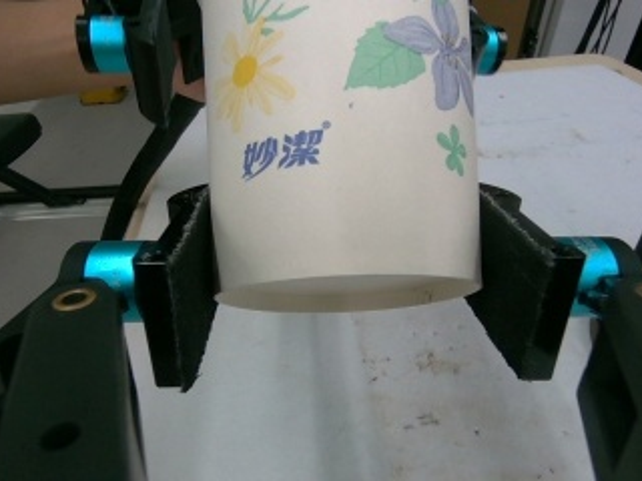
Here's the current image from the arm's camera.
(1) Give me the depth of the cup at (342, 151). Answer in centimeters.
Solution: The depth is 7.8cm.
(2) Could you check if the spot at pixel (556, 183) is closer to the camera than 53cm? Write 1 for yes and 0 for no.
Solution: 1
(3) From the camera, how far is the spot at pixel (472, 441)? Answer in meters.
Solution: I'd say 0.190m.
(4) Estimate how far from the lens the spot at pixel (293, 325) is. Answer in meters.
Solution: Roughly 0.244m from the viewpoint.
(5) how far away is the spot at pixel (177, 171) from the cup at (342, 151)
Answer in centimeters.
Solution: Around 33.6cm, point to point.
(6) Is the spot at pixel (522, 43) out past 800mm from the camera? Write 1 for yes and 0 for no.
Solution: 1
